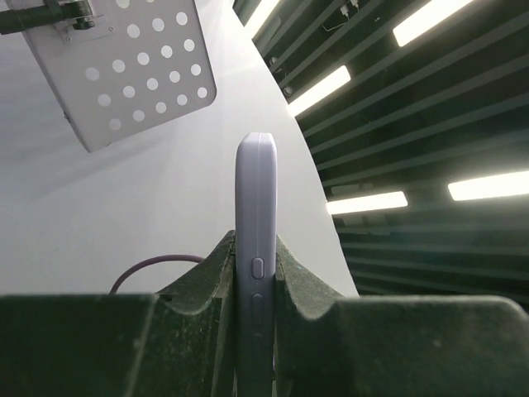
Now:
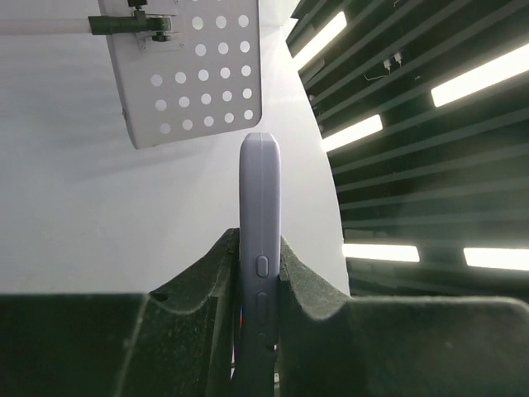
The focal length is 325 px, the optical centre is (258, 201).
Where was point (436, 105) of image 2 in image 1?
[401, 44]
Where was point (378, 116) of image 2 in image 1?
[344, 67]
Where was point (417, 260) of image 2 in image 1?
[406, 204]
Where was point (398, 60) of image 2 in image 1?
[355, 4]
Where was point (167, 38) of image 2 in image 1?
[90, 24]
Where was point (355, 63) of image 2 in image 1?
[311, 15]
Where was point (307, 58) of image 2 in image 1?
[261, 21]
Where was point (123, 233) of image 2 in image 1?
[100, 241]
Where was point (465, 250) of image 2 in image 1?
[450, 186]
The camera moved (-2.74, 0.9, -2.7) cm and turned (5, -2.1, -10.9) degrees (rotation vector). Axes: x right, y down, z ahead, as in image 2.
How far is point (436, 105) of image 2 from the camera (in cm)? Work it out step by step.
In image 1: (401, 44)
Lens distortion: small
With the camera's turn undone = (401, 44) rotated by (-5, 2.1, 10.9) degrees = (435, 105)
Parallax in x = 435 - 436 = -1 px, too small to triangulate
Estimated depth ≈ 181.7 cm
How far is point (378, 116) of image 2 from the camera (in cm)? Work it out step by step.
In image 1: (344, 67)
Lens distortion: small
With the camera's turn undone = (344, 67) rotated by (-5, 2.1, 10.9) degrees = (375, 117)
Parallax in x = 375 - 378 = -3 px, too small to triangulate
Estimated depth ≈ 223.5 cm
